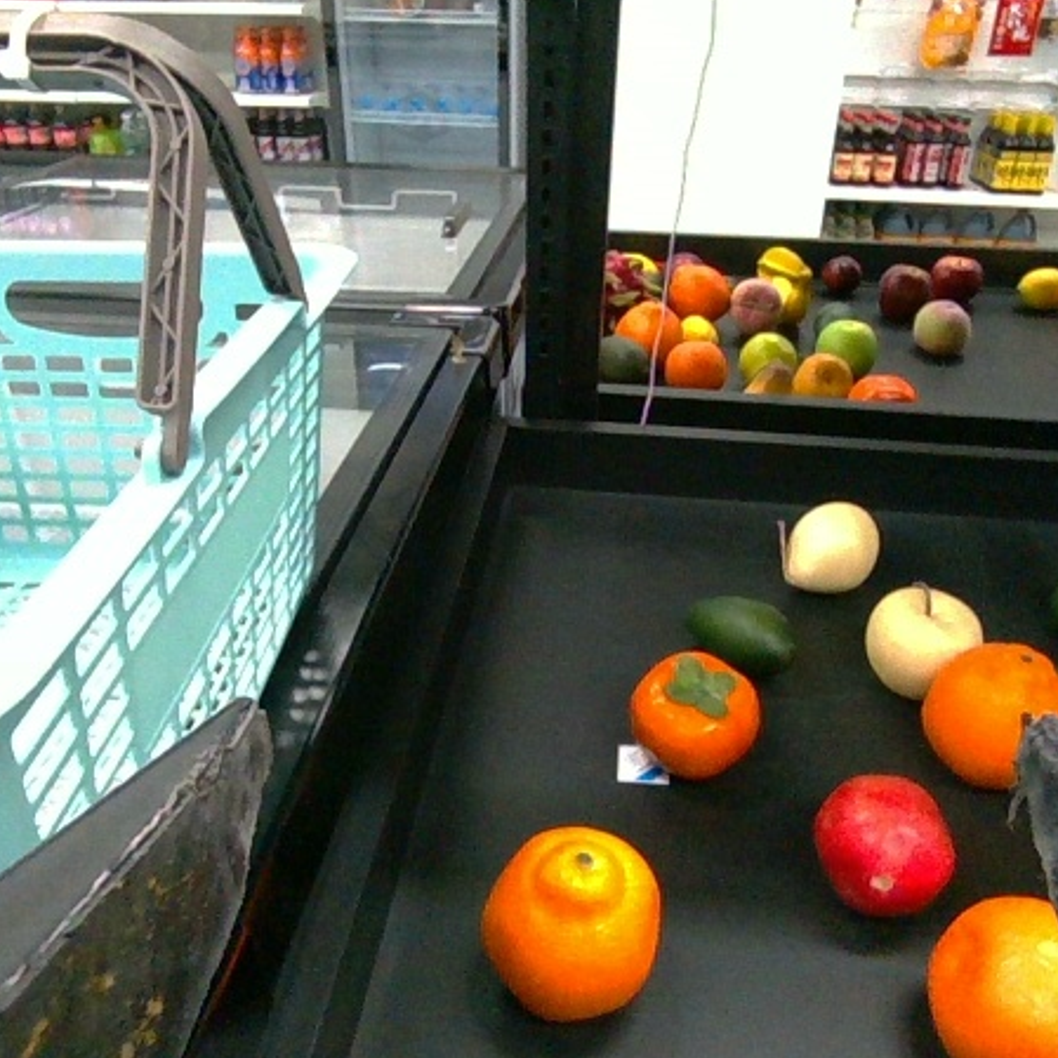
How much jaw opening does the red pomegranate at pixel 884,844 require?
a) 15.8 centimeters b) 3.3 centimeters c) 7.3 centimeters d) 34.4 centimeters
c)
Q: distance between the red pomegranate at pixel 884,844 and the turquoise basket at pixel 17,507?
a) 22.4 centimeters b) 81.3 centimeters c) 52.9 centimeters d) 34.5 centimeters
c)
Work out how far the red pomegranate at pixel 884,844 is from the camera's viewpoint.
a) 86.1 centimeters b) 51.4 centimeters
b)
What's the distance to the turquoise basket at pixel 17,507 from the camera position?
a) 193.0 centimeters b) 54.5 centimeters c) 363.4 centimeters d) 102.5 centimeters
b)
